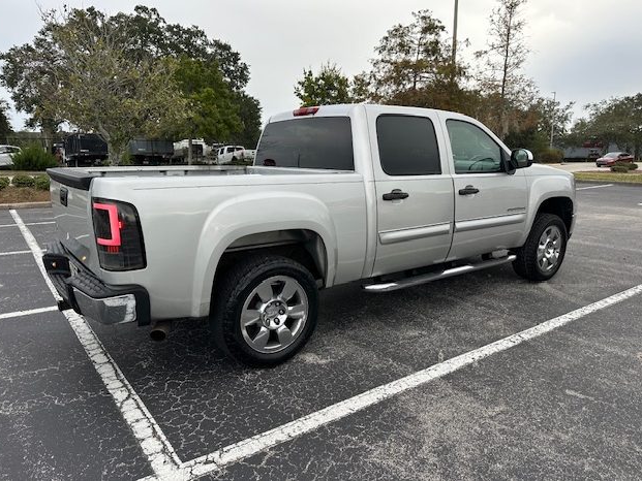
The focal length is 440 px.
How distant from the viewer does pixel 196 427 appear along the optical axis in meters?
2.48

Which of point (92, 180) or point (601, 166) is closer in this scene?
point (92, 180)

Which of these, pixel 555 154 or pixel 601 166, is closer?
pixel 601 166

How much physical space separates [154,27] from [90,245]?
4130 cm

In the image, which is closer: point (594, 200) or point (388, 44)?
point (594, 200)

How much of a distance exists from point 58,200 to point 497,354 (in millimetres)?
3522

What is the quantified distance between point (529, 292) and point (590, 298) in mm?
584

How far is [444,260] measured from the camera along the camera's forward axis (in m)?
4.19

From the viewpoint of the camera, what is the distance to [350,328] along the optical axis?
386 cm

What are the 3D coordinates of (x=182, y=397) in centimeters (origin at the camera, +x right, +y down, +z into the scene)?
(-88, 100, 279)

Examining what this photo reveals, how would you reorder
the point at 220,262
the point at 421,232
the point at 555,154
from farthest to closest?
1. the point at 555,154
2. the point at 421,232
3. the point at 220,262

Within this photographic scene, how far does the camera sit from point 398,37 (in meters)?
19.1

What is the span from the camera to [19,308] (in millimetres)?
4238

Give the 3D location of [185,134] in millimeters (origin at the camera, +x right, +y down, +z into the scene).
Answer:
(-8446, -6610, 27464)

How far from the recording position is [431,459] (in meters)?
2.23

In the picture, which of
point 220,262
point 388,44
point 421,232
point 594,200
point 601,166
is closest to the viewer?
point 220,262

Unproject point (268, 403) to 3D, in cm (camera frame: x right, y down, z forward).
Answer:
(-32, 100, 271)

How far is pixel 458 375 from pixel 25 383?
2.92m

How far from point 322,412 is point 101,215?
5.59 ft

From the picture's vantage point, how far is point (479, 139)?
4462 millimetres

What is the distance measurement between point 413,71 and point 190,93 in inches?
595

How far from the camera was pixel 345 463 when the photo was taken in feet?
7.19

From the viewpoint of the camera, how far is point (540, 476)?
212 cm
